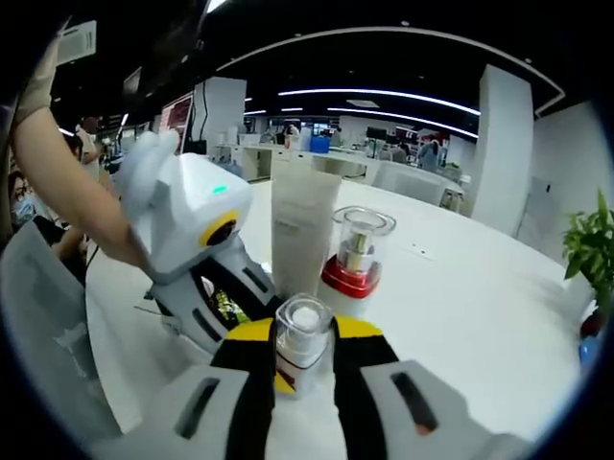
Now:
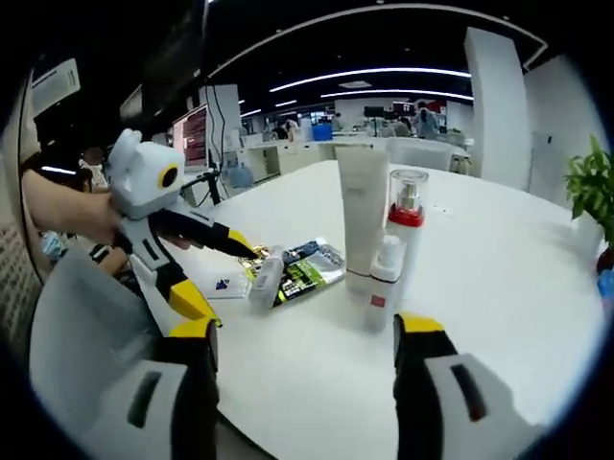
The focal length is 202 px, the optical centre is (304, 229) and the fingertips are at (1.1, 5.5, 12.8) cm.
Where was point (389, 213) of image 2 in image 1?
[325, 269]
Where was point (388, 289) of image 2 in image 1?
[297, 373]
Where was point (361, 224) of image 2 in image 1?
[290, 269]
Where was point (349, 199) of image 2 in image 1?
[278, 235]
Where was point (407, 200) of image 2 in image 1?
[352, 256]
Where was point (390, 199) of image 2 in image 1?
[331, 245]
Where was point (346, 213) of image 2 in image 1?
[274, 251]
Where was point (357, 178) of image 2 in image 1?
[291, 211]
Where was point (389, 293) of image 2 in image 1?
[301, 377]
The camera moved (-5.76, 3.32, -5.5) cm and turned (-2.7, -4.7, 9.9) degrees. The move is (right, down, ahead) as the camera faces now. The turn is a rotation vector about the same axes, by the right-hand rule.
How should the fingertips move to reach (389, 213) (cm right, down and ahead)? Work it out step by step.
Match in image 1: (325, 269)
Lens distortion: too large to triangulate
Depth by eye ≈ 19.7 cm
Right of the camera ≈ 8.9 cm
Down from the camera ≈ -1.7 cm
Offset = (right, down, depth) − fingertips = (8.9, -1.7, 19.7) − (1.1, 5.5, 12.8) = (7.8, -7.2, 6.9) cm
If I closed now, would that point be between the fingertips? no
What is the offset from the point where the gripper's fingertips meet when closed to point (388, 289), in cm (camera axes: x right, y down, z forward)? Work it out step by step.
Match in image 1: (297, 373)
Lens distortion: too large to triangulate
Depth by eye ≈ 17.3 cm
Right of the camera ≈ 7.8 cm
Down from the camera ≈ 5.7 cm
Offset = (right, down, depth) − fingertips = (7.8, 5.7, 17.3) − (1.1, 5.5, 12.8) = (6.7, 0.2, 4.5) cm
If I closed now, would that point be between the fingertips? no
